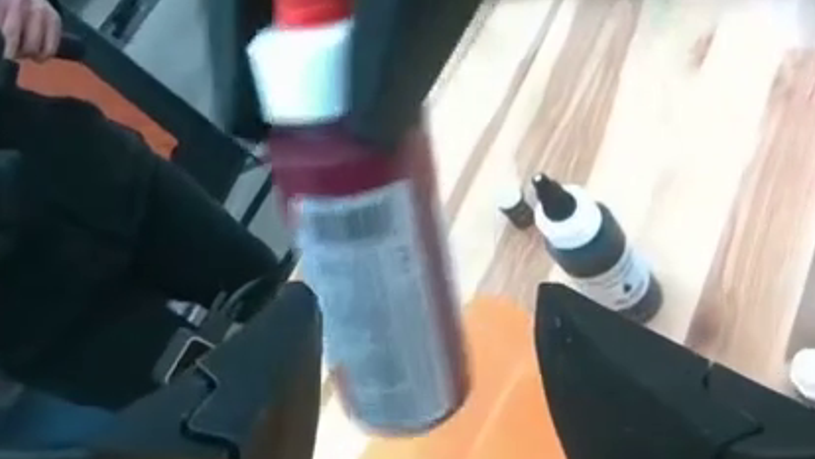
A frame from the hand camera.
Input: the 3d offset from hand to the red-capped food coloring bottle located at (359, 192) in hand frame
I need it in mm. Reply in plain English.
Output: Measured from the fingertips in the gripper frame, the red-capped food coloring bottle located at (359, 192) lies 12 mm left, 14 mm up and 17 mm forward.
